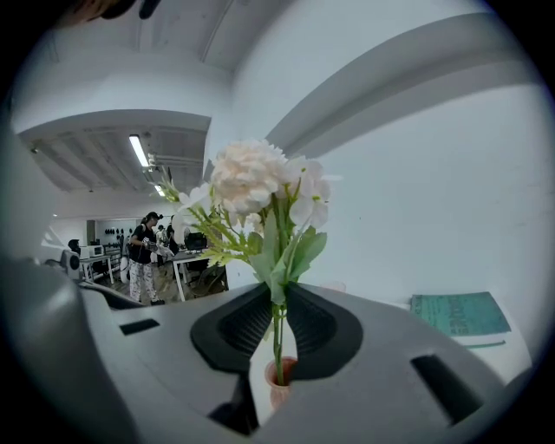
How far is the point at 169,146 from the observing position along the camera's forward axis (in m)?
2.240

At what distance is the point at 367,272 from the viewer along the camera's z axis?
387 mm

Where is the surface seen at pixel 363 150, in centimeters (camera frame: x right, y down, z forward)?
(29.2, -23.4, 37.4)

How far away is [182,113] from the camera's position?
0.813 meters

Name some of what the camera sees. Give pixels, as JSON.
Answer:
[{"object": "flowers", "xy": [252, 182]}, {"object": "vase", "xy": [280, 383]}]

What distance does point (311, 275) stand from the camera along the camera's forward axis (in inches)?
23.20

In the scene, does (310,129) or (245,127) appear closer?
(310,129)

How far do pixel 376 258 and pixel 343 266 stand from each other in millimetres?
132

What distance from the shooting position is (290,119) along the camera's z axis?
468 mm

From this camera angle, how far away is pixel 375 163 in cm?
34.9

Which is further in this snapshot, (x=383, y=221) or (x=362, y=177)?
(x=362, y=177)

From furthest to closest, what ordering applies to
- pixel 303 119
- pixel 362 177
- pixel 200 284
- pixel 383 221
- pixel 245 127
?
pixel 200 284
pixel 245 127
pixel 303 119
pixel 362 177
pixel 383 221

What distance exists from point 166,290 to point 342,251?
3.259 meters

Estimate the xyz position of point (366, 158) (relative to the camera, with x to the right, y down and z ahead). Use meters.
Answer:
(0.296, -0.204, 0.371)

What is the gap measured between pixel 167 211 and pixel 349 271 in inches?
223.37

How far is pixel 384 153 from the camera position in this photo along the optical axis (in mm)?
321

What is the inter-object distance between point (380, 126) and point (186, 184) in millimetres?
5204

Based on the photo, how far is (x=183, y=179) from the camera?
357.6 cm
